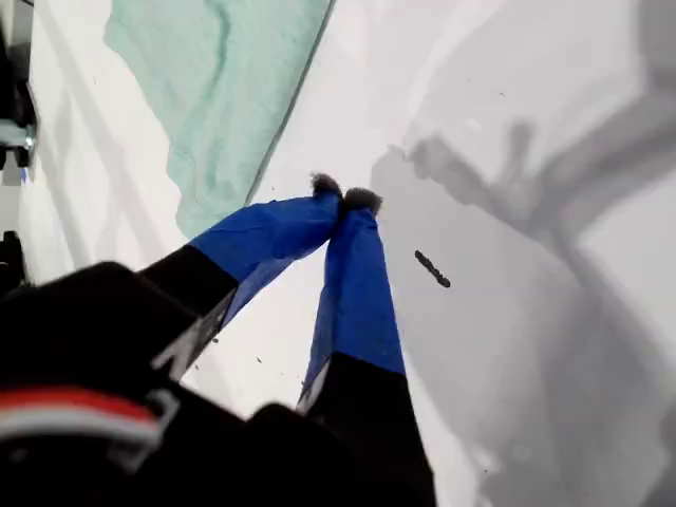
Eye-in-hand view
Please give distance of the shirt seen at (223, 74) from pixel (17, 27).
about 62.0 cm
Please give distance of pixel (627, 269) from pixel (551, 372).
about 4.1 cm
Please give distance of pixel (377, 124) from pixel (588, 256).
about 9.1 cm
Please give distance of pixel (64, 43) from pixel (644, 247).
about 57.6 cm
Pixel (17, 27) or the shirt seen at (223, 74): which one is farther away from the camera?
pixel (17, 27)
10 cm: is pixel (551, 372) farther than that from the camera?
yes
